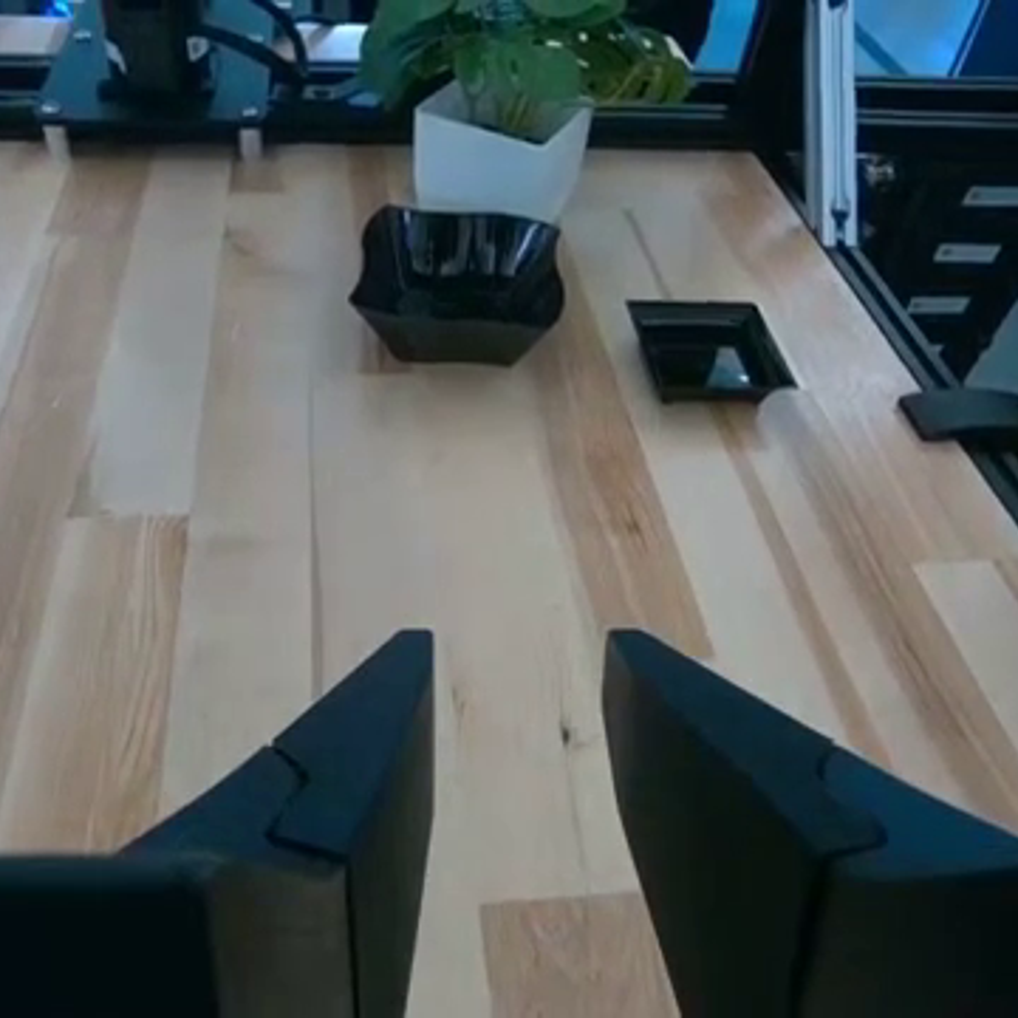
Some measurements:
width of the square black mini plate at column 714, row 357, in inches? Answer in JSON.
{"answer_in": 2.3}
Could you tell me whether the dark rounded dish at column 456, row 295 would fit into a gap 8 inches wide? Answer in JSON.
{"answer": true}
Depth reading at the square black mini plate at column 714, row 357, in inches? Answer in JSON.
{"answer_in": 16.1}
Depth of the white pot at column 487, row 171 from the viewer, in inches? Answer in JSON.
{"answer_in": 16.9}
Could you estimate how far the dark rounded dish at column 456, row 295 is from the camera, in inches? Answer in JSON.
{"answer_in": 16.3}
